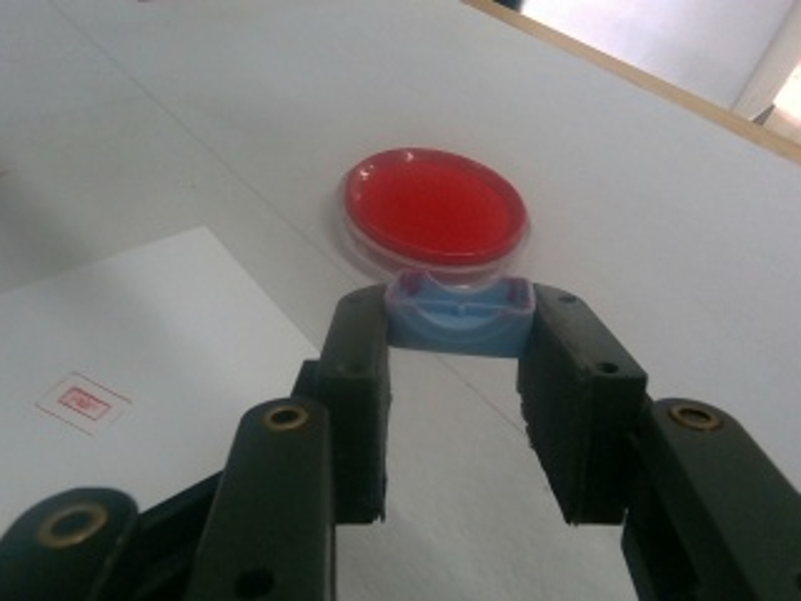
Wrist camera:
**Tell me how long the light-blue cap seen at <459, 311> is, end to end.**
around 2.2 centimetres

